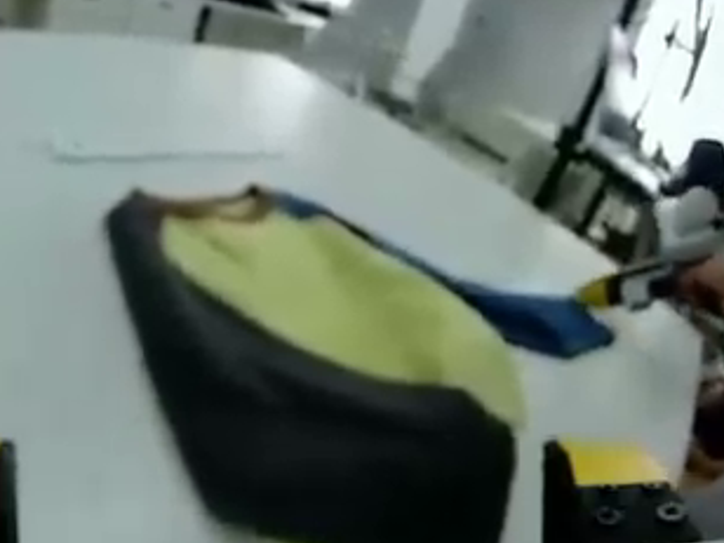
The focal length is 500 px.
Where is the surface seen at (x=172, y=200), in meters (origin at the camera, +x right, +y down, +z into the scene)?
(-0.160, -0.060, 0.401)

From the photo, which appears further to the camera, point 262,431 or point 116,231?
point 116,231

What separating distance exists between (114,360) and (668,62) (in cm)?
223.3

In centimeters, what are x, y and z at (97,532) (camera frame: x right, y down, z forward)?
(-10.5, 11.3, 16.9)

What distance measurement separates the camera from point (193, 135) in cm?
56.8

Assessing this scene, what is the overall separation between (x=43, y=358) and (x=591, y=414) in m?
0.415

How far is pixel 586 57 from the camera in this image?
162.57 inches

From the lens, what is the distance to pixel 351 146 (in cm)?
76.7

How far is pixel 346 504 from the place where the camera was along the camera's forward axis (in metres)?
0.201

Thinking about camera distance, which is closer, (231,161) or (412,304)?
(412,304)

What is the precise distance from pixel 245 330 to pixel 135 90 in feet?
1.711

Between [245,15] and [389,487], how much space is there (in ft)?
10.119

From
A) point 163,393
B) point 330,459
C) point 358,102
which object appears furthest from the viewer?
point 358,102

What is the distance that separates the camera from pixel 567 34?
418.9 centimetres

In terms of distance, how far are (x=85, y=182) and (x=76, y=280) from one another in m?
0.146

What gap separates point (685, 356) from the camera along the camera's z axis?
59.6 centimetres

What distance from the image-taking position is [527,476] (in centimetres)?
30.5

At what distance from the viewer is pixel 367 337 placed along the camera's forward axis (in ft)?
1.156

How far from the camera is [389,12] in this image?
167.96 inches

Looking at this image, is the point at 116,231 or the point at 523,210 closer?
the point at 116,231

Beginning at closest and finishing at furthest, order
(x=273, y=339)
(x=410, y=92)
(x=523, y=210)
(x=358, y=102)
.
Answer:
(x=273, y=339) → (x=523, y=210) → (x=358, y=102) → (x=410, y=92)

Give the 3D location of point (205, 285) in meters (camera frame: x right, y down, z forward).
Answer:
(-0.102, 0.010, 0.319)

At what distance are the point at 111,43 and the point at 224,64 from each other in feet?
0.796
